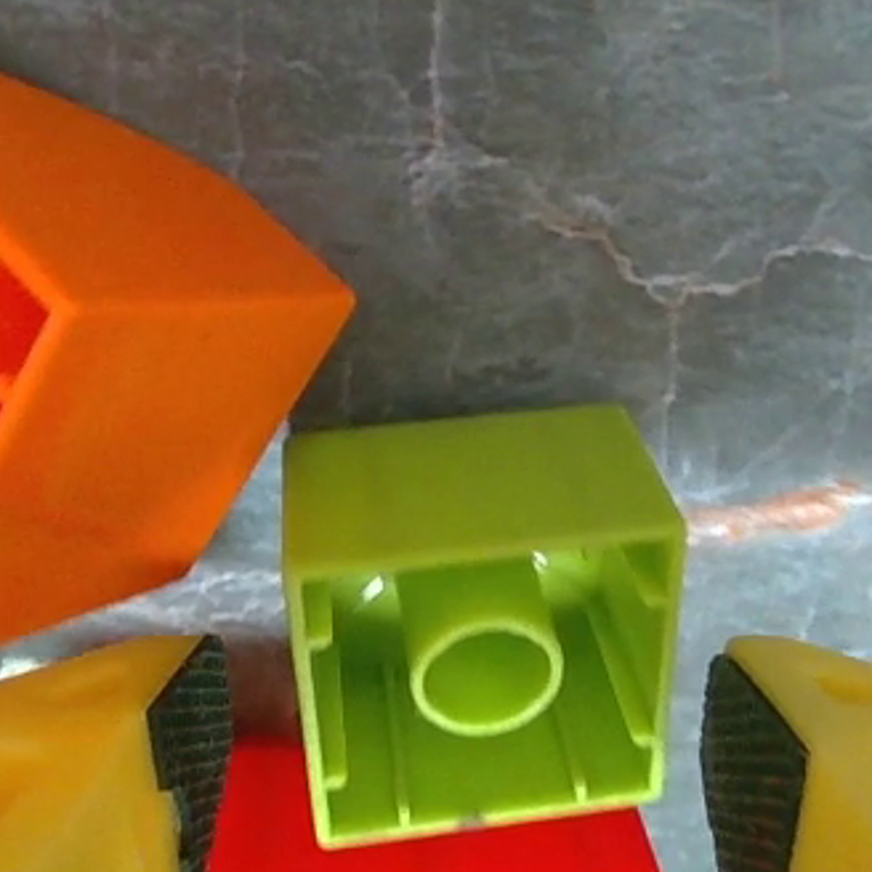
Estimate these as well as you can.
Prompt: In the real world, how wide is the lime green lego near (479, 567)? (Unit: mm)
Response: 31 mm

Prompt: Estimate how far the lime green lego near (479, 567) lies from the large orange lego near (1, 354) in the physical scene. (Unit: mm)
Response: 42 mm

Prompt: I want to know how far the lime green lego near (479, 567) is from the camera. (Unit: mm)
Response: 88 mm

